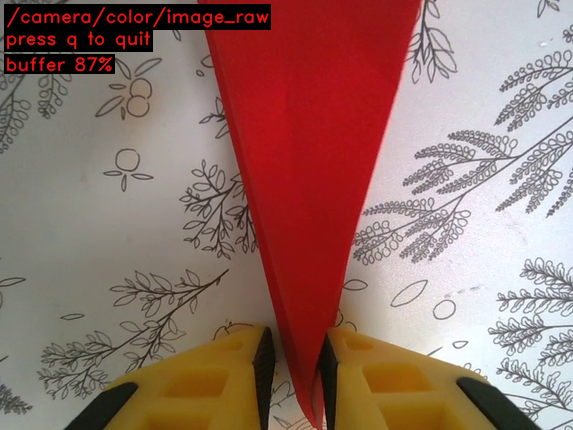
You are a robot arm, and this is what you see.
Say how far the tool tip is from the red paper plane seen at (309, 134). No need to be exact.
2 inches.
